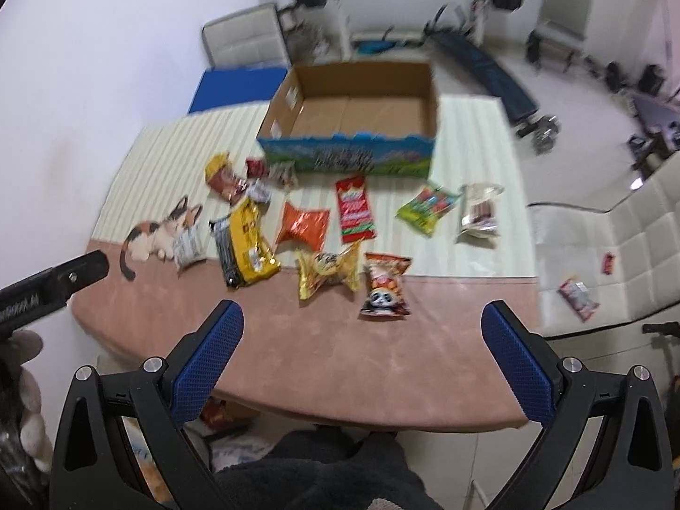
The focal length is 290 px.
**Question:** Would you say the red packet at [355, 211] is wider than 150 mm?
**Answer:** no

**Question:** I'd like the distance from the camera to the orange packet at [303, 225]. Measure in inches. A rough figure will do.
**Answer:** 21 in

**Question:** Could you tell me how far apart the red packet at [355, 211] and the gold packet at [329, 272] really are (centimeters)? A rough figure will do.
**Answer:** 13 cm

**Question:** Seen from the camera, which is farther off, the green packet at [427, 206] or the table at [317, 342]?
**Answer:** the green packet

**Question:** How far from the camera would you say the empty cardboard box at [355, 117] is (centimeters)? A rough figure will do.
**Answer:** 69 cm

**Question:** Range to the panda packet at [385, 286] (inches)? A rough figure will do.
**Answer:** 19 in

